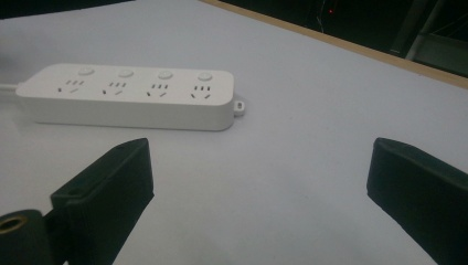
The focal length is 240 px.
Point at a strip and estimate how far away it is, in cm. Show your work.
Location: (133, 96)
Edges: (14, 91), (233, 101)
Apparent size = sqrt((233 - 14)^2 + (101 - 91)^2) = 219 px
Real size: about 20.1 cm
Depth = focal length * real size / apparent size = 240 * 20.1 / 219 = 22.0 cm
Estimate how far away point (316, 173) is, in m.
0.21
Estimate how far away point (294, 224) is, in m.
0.17
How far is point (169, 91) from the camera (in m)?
0.23
